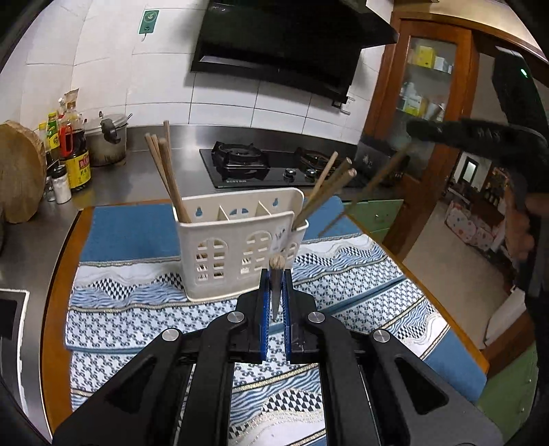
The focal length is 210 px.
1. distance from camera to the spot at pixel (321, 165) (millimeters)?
Approximately 1024mm.
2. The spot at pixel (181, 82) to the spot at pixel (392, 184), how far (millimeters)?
Approximately 1248mm.
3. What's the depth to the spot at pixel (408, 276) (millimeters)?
Approximately 443mm.
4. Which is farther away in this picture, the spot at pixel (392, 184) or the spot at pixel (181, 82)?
The spot at pixel (392, 184).
